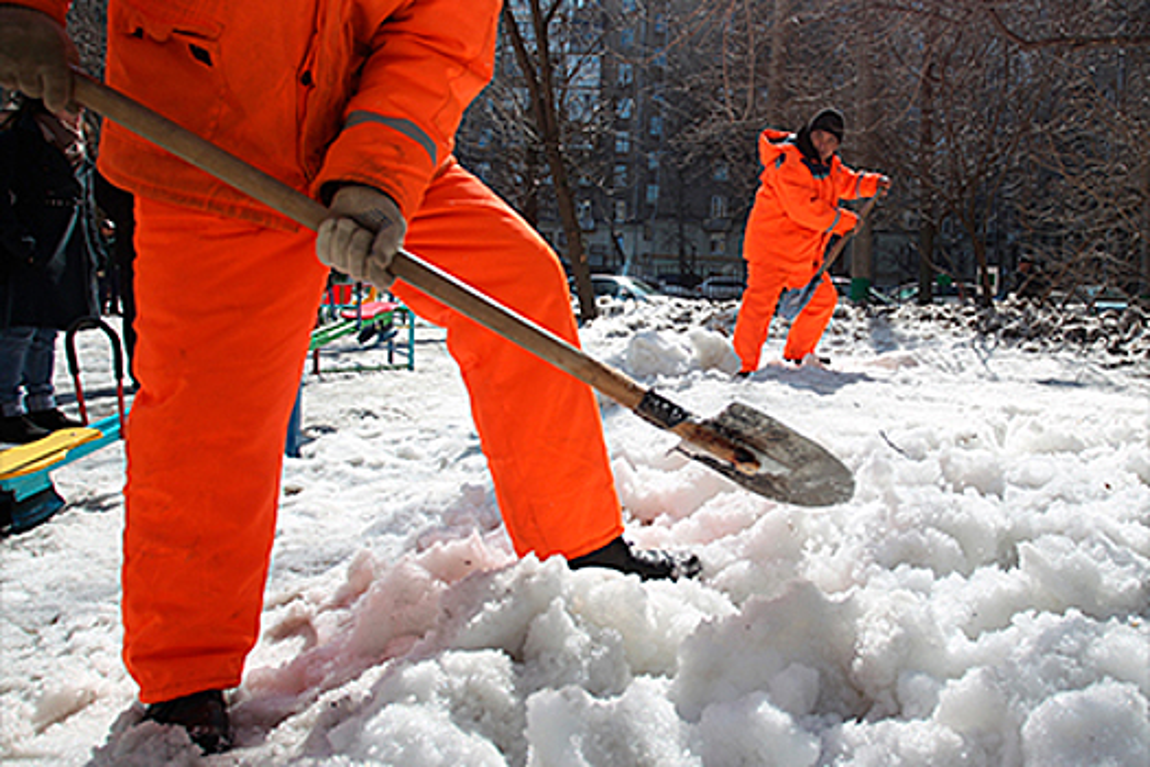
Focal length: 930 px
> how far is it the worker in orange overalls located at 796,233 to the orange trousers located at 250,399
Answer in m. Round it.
3.7
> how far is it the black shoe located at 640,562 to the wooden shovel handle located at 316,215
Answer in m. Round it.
0.9
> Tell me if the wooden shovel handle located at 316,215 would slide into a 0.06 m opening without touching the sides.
Yep.
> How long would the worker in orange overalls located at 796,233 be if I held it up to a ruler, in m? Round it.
1.4
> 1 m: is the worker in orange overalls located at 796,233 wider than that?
Nope.
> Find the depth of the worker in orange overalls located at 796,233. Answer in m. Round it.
4.8
